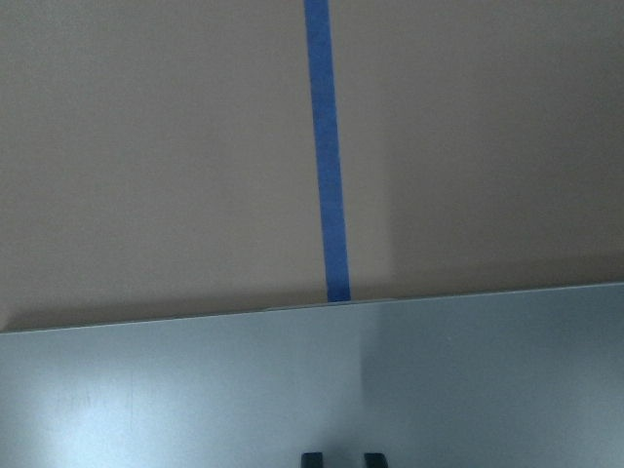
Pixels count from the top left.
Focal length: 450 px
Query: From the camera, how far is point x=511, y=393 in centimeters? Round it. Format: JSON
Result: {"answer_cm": 19}
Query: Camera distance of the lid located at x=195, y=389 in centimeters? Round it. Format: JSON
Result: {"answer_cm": 19}
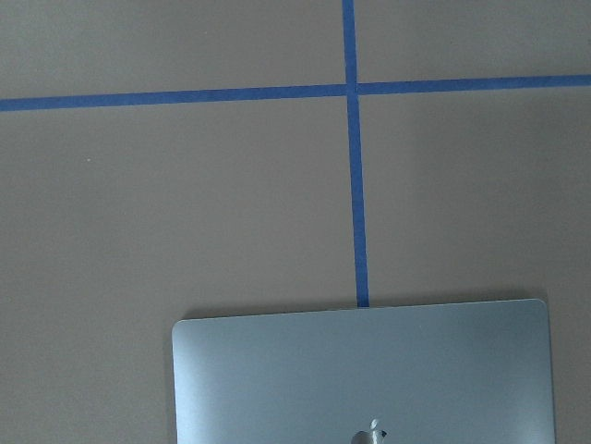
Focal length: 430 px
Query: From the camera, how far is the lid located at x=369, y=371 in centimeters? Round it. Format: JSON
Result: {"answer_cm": 34}
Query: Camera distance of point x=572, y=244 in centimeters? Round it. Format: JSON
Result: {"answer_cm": 36}
